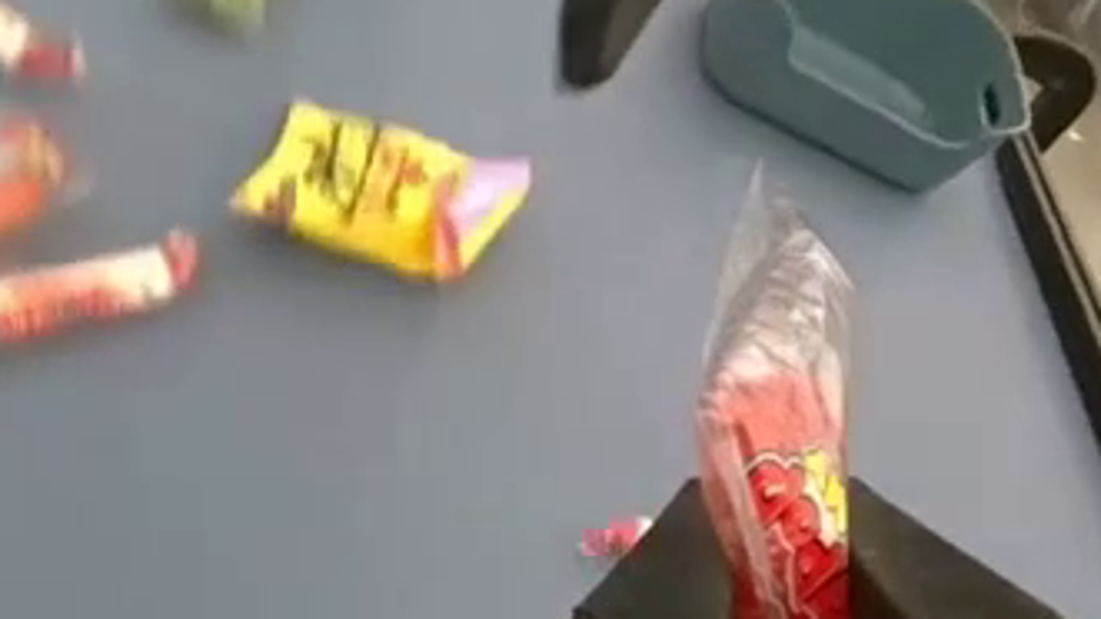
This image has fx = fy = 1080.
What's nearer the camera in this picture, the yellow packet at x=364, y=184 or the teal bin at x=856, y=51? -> Going with the yellow packet.
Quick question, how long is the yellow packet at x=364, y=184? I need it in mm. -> That's around 71 mm.
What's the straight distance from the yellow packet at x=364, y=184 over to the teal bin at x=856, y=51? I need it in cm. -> I'd say 32.2 cm.
